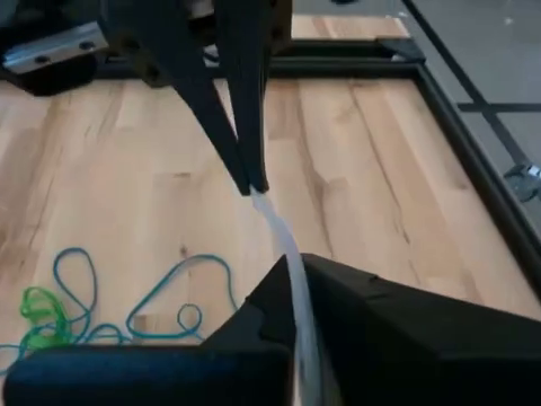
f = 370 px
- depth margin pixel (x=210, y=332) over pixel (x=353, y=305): 22.5 cm.
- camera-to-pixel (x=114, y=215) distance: 35.2 cm.
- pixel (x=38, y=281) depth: 30.5 cm.
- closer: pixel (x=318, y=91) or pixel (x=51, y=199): Pixel (x=51, y=199).
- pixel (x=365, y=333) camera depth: 6.2 cm.
